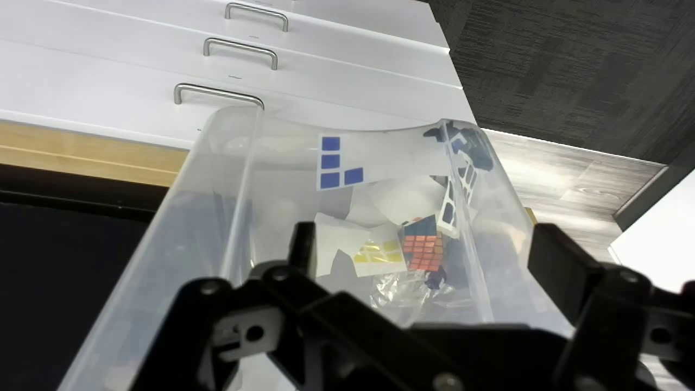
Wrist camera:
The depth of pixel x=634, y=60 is 1.284 m.
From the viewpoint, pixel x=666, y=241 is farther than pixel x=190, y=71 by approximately 1.042 m.
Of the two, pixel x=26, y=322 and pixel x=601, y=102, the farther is pixel x=601, y=102.
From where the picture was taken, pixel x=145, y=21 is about 0.638 m away.
